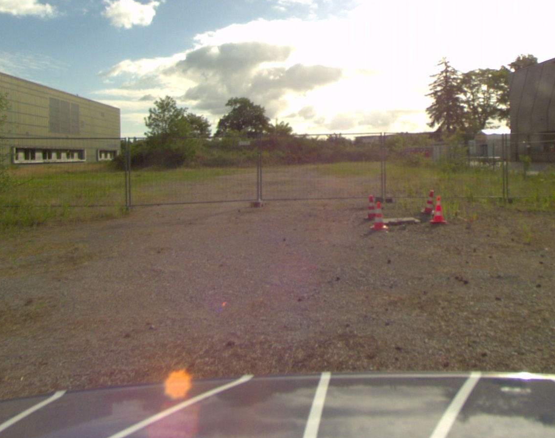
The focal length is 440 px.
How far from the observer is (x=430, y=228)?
8.78 meters

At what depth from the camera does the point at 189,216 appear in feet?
39.3

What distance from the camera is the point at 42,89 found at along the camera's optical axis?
54301 mm

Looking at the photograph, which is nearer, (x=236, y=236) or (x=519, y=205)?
(x=236, y=236)

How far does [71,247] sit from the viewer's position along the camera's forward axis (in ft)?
28.8

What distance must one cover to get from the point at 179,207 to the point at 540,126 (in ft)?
133

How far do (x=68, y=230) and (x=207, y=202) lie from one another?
482 cm

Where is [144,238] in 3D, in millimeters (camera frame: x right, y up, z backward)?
(-2543, -324, -9313)

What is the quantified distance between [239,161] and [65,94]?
26.3 m

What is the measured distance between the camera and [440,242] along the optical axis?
7635 millimetres

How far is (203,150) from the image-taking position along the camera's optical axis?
5423cm

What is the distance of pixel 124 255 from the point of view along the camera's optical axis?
26.1ft

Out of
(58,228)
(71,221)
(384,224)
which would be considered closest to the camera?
(384,224)

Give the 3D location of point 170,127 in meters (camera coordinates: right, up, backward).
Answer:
(-11.11, 10.04, -48.33)

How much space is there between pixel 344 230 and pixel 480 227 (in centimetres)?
283

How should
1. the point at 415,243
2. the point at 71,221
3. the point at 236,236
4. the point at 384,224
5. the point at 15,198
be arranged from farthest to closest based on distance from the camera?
the point at 15,198 > the point at 71,221 > the point at 384,224 > the point at 236,236 > the point at 415,243

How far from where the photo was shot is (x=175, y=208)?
12.6m

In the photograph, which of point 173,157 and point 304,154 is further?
point 304,154

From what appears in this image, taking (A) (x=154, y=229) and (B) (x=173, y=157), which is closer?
(A) (x=154, y=229)

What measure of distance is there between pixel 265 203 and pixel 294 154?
51047 mm

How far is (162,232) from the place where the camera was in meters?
9.86

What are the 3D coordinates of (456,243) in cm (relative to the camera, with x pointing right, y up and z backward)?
(317, -41, -759)

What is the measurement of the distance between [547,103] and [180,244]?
43097 mm
